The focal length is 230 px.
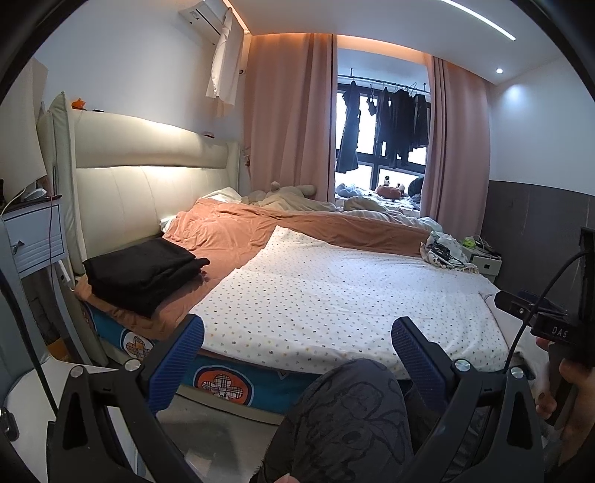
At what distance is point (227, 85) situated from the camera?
1296 millimetres

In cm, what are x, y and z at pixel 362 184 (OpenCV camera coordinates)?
(83.9, -82.7, 265.5)

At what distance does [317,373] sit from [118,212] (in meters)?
0.951

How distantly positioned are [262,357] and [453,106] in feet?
7.821

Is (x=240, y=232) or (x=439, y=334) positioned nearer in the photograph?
(x=439, y=334)

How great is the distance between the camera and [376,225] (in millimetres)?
1252

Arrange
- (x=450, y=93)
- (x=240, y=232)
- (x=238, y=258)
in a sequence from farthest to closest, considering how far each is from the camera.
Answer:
(x=450, y=93) > (x=240, y=232) > (x=238, y=258)

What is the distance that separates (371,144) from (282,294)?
230.3 cm

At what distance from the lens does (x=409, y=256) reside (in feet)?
3.753

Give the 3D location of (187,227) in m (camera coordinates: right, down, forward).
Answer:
(-0.541, -0.119, 1.064)

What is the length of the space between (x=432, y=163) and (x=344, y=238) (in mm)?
1218

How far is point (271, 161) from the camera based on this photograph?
1.901 metres

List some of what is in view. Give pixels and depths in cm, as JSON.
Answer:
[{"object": "white dotted sheet", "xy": [334, 293], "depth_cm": 69.6}, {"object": "orange sheet", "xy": [238, 231], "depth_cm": 113.2}]

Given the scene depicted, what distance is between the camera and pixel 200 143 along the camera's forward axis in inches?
54.41

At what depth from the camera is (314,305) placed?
0.622 metres

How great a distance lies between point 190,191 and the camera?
1.299 meters

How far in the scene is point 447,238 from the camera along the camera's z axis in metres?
1.182

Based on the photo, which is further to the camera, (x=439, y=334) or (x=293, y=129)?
(x=293, y=129)
